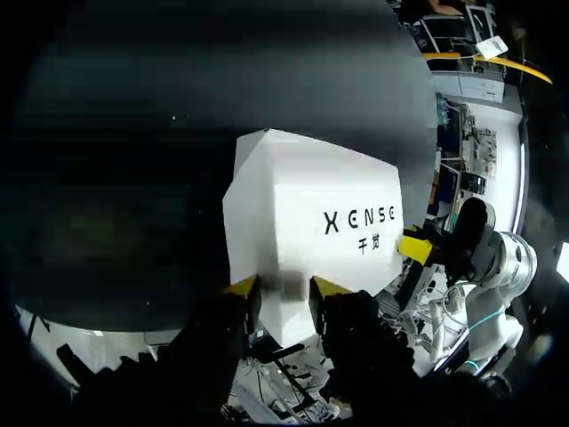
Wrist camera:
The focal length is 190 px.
Q1. How far off is point 260,282 from whoever took this picture in cm? Round it. Write numbers in words.
A1. eleven centimetres

Q2. How far does the camera sit from point 400,151 in cm? Round it. Write numbers in words.
A2. twenty-nine centimetres

Q3. Does point 250,90 or point 272,220 sit farther from the camera?
A3. point 250,90

